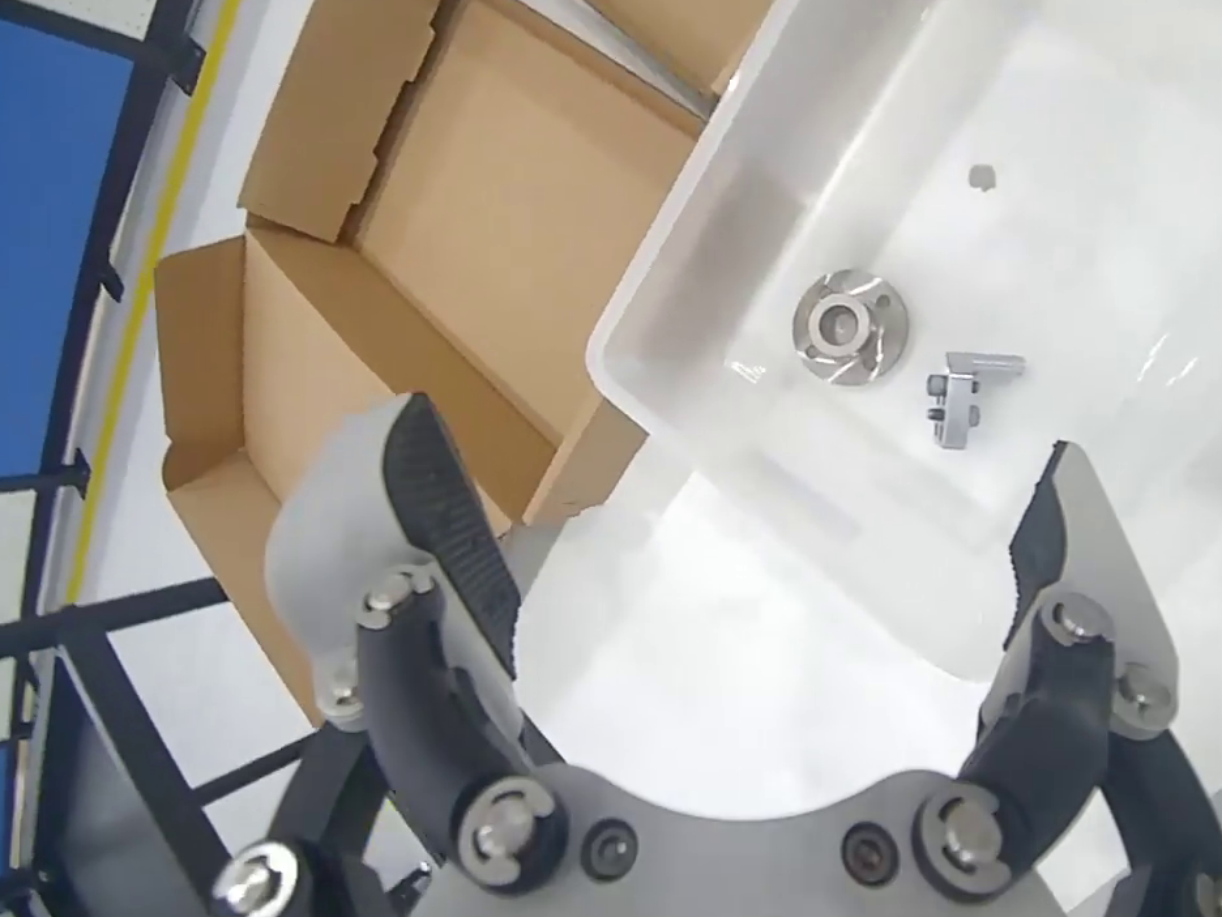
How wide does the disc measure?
5.3 cm.
